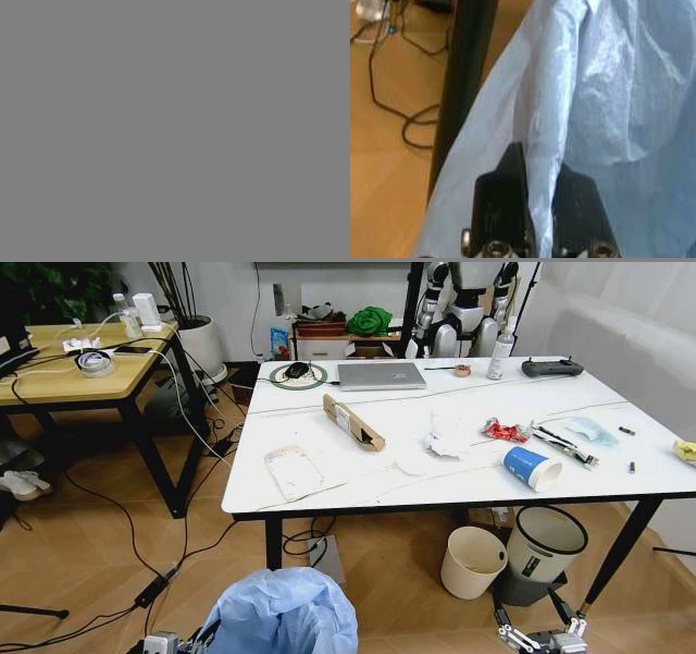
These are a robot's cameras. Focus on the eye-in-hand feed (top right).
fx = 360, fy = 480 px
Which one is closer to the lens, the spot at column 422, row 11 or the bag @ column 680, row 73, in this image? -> the bag @ column 680, row 73
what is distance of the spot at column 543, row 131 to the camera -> 10.3 cm
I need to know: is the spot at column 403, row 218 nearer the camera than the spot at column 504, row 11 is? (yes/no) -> yes
